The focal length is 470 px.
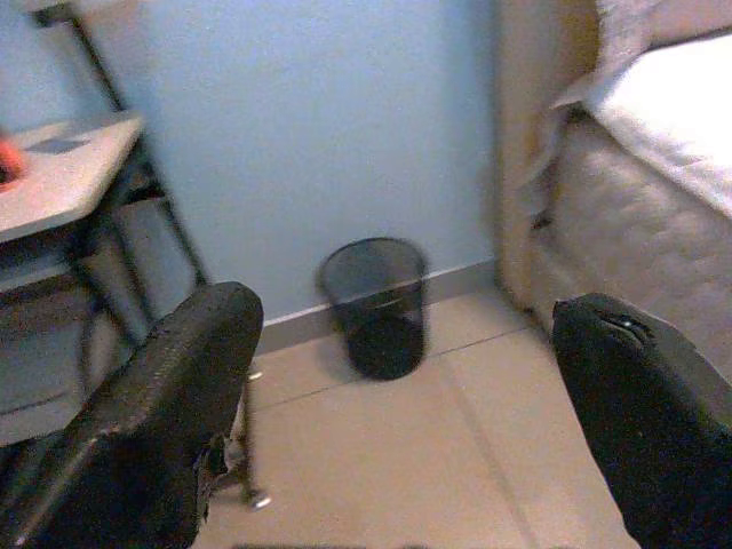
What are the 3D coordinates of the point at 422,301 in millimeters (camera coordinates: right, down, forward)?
(112, 55, 1012)

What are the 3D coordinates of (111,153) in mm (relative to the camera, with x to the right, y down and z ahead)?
(-349, -165, 625)

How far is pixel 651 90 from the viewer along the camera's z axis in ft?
2.234

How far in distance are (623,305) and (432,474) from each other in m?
0.889

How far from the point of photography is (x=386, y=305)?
3.187ft

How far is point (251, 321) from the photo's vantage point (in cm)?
9.5

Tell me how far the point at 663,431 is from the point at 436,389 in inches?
39.34

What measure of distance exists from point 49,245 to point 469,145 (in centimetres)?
79.2

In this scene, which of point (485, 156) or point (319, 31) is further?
point (485, 156)

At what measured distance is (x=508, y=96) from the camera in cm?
89.2

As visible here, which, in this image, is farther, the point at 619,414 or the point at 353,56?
the point at 353,56

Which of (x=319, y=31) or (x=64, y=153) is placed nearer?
(x=64, y=153)

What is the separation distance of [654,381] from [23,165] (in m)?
0.815

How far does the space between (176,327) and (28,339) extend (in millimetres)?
1042

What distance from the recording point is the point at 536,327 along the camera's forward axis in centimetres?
112.6

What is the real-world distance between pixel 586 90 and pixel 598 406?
773 mm

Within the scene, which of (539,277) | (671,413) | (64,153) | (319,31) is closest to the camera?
(671,413)

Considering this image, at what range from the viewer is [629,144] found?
0.678m

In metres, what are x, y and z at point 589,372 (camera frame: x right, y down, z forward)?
(0.040, 0.018, 0.085)

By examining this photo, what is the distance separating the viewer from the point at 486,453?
35.58 inches

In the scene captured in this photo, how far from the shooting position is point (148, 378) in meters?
0.064

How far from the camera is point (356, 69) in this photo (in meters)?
0.882

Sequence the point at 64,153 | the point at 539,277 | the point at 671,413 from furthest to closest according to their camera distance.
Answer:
the point at 539,277 > the point at 64,153 > the point at 671,413
